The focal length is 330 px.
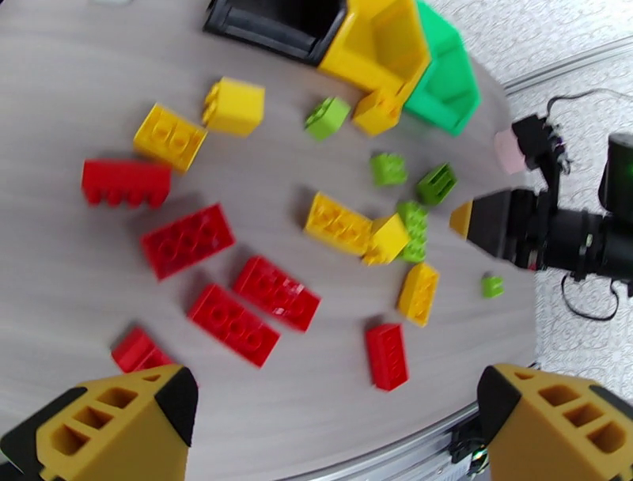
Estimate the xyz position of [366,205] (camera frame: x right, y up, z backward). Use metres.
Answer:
(0.043, 0.032, -0.354)

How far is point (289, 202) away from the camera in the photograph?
29.3 cm

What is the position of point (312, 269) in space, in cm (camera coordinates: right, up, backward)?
(-1.3, -3.0, -29.7)

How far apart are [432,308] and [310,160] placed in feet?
0.771

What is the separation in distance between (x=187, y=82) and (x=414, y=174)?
295 mm

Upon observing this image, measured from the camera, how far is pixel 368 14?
39.0 centimetres

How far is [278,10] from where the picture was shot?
314 millimetres

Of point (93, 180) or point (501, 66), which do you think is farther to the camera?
point (501, 66)

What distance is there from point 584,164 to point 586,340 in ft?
1.372

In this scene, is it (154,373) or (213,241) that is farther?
(213,241)

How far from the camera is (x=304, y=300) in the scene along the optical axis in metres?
0.261

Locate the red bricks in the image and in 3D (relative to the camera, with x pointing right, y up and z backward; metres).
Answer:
(275, 292), at (-0.038, -0.043, -0.248)

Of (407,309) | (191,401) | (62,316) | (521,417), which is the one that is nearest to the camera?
(521,417)

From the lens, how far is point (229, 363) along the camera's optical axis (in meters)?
0.234

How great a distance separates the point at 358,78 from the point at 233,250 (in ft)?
0.713

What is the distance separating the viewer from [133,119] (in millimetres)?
214

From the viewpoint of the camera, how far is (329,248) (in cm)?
31.3

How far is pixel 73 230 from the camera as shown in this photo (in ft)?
0.580
